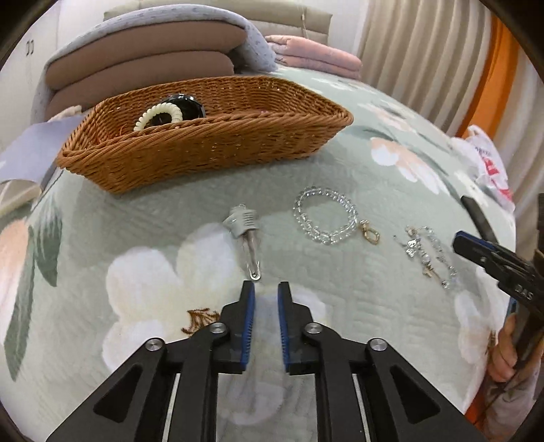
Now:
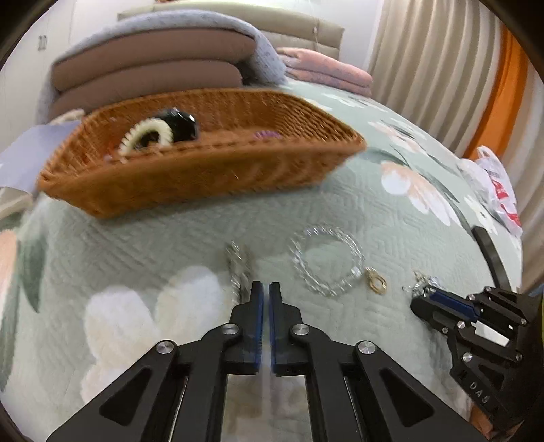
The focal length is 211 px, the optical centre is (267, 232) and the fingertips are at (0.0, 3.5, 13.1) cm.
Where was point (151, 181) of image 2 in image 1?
[167, 152]
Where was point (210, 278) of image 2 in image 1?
[224, 233]
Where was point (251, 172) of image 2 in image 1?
[255, 144]
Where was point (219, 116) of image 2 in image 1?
[218, 100]
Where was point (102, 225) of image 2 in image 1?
[117, 199]
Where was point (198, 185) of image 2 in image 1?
[208, 157]
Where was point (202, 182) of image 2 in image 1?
[212, 153]
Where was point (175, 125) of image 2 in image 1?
[182, 107]
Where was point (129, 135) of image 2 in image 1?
[140, 118]
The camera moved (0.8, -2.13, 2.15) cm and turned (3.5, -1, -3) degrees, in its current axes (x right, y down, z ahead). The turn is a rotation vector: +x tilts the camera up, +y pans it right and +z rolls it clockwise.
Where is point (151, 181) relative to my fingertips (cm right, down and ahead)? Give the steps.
In image 1: (167, 152)
Lens distortion: too large to triangulate
Depth: about 12.3 cm
Right of the camera: about -7.8 cm
Down from the camera: about -3.5 cm
Offset = (right, down, depth) - fingertips = (-7.8, -3.5, 12.3) - (0.0, 3.5, 13.1) = (-7.8, -7.0, -0.8) cm
Between the fingers? no
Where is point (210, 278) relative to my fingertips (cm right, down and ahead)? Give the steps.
In image 1: (224, 233)
Lens distortion: too large to triangulate
Depth: about 12.9 cm
Right of the camera: about -3.7 cm
Down from the camera: about 2.9 cm
Offset = (right, down, depth) - fingertips = (-3.7, 2.9, 12.9) - (0.0, 3.5, 13.1) = (-3.7, -0.6, -0.2) cm
Between the fingers? maybe
